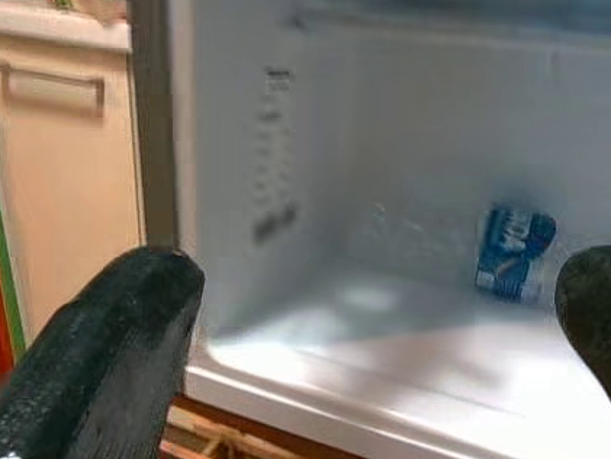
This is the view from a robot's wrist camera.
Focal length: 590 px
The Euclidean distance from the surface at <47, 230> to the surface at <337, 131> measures 0.742m.
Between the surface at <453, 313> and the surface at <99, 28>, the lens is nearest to the surface at <453, 313>.
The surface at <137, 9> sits 0.279m from the camera.
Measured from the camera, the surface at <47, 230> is 1.022m away.
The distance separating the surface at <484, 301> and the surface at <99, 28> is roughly 0.655m.
